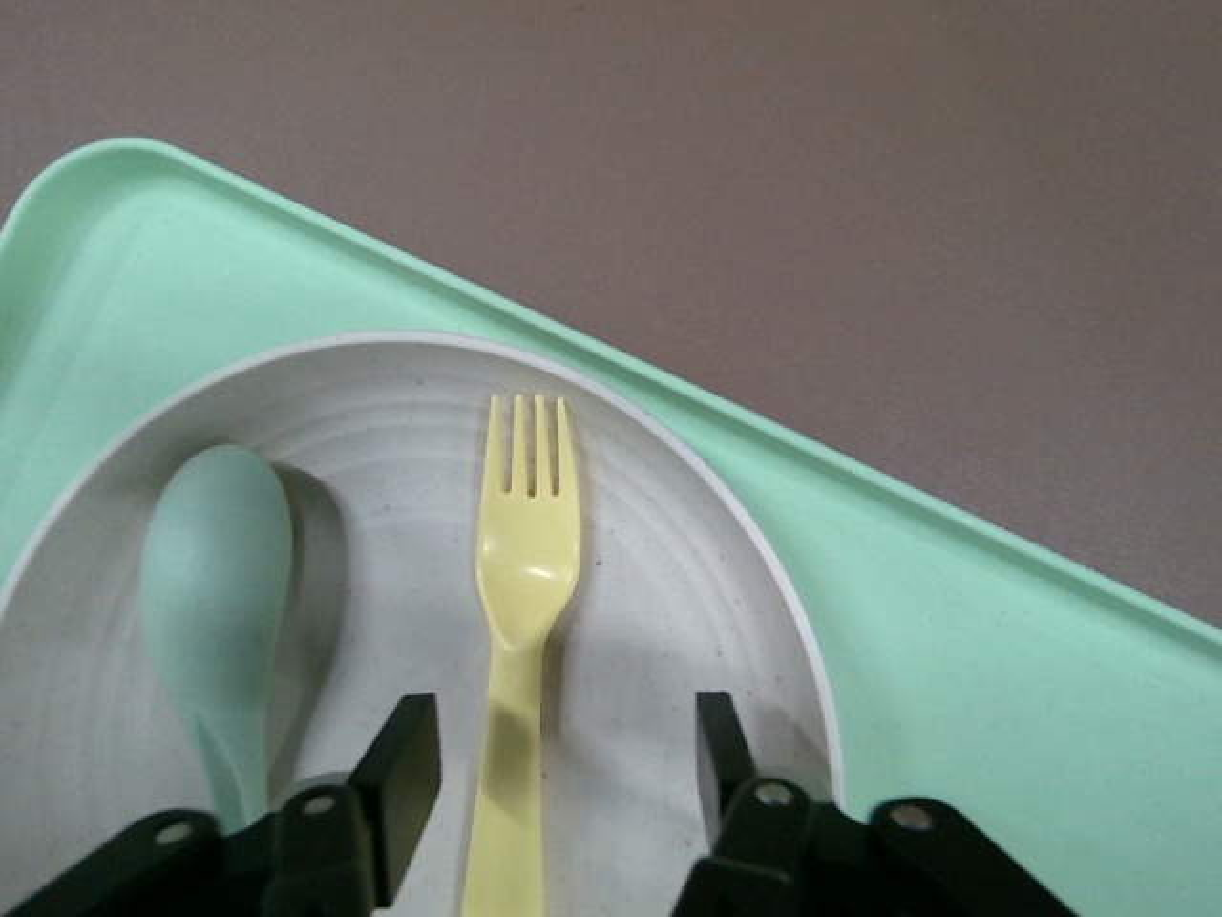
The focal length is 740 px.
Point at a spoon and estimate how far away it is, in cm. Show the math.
Location: (218, 543)
Endpoints: (146, 630), (276, 643)
Size in pixels = √((276 − 146)² + (643 − 630)²) = 131 px
True size ≈ 2.7 cm
Depth = focal length × true size / size in pixels = 740 × 2.7 / 131 = 15.3 cm
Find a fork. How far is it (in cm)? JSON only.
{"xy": [527, 543], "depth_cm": 17.7}
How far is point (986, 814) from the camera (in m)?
0.172
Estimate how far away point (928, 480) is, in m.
0.181
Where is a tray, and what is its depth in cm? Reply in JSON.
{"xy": [1012, 686], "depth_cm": 17.4}
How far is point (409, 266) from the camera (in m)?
0.185
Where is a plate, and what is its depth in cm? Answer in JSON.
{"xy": [684, 606], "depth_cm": 17.9}
